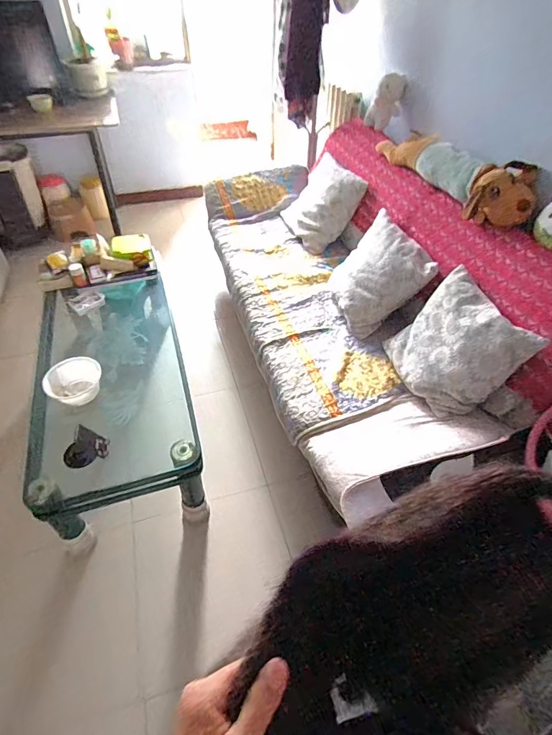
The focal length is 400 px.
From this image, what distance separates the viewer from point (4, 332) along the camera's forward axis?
2329mm

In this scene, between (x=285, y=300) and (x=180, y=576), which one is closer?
(x=180, y=576)

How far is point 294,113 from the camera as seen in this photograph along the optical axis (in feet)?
7.73

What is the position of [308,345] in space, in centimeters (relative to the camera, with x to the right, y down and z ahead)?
(13.0, -9.1, 162.1)

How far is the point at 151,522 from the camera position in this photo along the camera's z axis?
144.8 cm

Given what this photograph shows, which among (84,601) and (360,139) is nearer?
(84,601)

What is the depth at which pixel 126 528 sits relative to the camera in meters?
1.44

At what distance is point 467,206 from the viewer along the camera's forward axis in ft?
4.62

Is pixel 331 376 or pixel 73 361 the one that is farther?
pixel 331 376

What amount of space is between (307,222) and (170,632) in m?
1.82

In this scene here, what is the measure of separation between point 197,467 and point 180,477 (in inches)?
2.50

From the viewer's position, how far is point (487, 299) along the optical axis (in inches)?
51.58

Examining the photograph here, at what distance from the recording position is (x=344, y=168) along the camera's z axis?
76.39 inches

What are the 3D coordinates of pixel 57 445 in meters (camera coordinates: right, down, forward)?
(-0.721, 0.255, 1.341)

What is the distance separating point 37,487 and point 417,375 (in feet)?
3.96

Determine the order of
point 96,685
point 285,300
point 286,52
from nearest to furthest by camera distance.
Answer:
point 96,685, point 285,300, point 286,52

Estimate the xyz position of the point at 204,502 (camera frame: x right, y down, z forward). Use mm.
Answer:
(-257, 479, 1462)

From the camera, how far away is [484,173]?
1.36 m

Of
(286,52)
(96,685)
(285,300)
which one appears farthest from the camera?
(286,52)

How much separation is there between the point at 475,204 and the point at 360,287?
0.48 metres

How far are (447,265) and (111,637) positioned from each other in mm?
1726

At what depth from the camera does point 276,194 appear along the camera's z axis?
90.71 inches

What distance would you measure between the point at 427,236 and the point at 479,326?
21.21 inches
